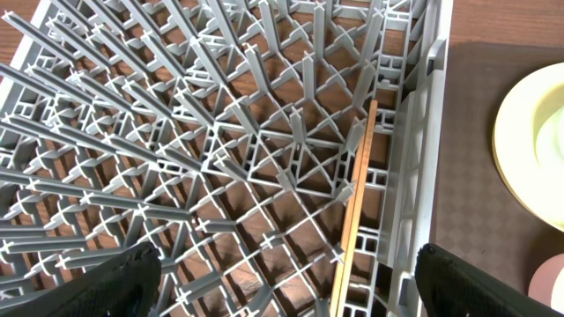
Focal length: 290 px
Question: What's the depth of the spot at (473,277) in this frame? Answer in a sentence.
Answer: The z-distance from the camera to the spot at (473,277) is 0.069 m.

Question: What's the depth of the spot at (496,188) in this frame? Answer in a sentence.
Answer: The z-distance from the camera to the spot at (496,188) is 0.292 m.

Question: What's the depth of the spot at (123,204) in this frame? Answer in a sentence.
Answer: The z-distance from the camera to the spot at (123,204) is 0.283 m.

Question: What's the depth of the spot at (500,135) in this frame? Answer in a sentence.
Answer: The z-distance from the camera to the spot at (500,135) is 0.291 m.

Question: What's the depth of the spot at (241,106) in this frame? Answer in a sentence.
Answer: The z-distance from the camera to the spot at (241,106) is 0.298 m.

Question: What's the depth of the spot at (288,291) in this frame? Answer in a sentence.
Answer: The z-distance from the camera to the spot at (288,291) is 0.289 m.

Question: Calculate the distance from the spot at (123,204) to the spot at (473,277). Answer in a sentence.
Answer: Between the spot at (123,204) and the spot at (473,277), the distance is 0.297 m.

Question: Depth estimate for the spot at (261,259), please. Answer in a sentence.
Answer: From the viewpoint of this photo, the spot at (261,259) is 0.298 m away.

